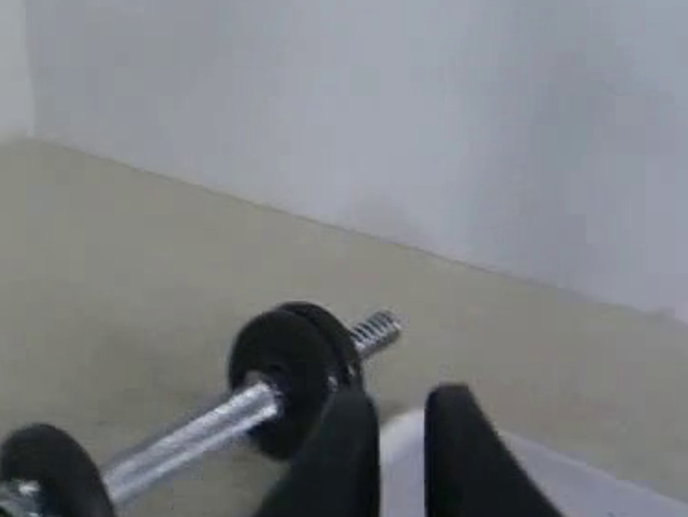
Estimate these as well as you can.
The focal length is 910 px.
Between pixel x=218, y=370 and pixel x=397, y=26, the one that lies farther from the camera is pixel x=397, y=26.
Between pixel x=539, y=316 and pixel x=661, y=431, the one that lies farther from the camera is pixel x=539, y=316.
Pixel x=214, y=349 is at a depth of 69.1 centimeters.
Pixel x=546, y=202 sits 73.6 centimeters from the camera.
